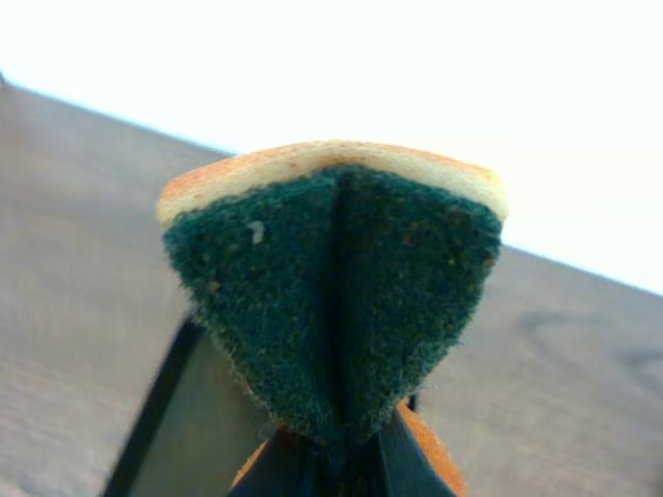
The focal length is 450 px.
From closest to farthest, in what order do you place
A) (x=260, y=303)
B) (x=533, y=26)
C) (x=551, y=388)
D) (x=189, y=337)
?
(x=260, y=303) < (x=533, y=26) < (x=189, y=337) < (x=551, y=388)

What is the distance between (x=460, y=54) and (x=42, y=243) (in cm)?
38.6

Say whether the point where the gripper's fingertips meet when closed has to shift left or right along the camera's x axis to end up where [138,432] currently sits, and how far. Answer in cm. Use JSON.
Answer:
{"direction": "left", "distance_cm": 13.7}

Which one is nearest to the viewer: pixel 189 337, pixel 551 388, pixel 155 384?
pixel 155 384

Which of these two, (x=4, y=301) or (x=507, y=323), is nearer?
(x=4, y=301)

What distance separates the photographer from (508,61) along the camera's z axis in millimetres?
336

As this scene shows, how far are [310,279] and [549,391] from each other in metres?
0.419

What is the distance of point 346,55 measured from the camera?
0.371 m

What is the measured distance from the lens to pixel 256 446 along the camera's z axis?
0.338 metres

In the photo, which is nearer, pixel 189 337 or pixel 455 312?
pixel 455 312

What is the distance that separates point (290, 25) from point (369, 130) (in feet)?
0.381

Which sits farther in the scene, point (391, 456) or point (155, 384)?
point (155, 384)

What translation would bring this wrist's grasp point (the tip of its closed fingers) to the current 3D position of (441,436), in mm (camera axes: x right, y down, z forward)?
(90, 123, 273)

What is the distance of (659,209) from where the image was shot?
0.409 metres

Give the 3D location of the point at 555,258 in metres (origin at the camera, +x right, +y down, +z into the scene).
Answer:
(0.250, 0.012, 0.493)

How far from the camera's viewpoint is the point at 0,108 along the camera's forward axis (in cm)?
46.6

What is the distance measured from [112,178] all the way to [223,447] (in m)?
0.279

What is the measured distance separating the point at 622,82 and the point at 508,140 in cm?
9.3

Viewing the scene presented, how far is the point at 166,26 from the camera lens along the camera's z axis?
15.38 inches

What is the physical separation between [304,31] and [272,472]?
368 millimetres

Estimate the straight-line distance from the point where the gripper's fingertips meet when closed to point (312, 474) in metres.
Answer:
0.032

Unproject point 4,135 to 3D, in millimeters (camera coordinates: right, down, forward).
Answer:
(-325, -112, 448)

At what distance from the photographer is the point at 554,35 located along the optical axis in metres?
0.313

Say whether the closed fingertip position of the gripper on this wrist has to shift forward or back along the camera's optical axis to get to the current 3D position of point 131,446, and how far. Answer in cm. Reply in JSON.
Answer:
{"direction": "forward", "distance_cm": 21.5}

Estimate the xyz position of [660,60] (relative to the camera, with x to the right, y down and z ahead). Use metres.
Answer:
(0.229, -0.131, 0.304)

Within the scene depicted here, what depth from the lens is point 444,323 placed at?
2.51 inches

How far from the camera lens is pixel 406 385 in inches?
2.67
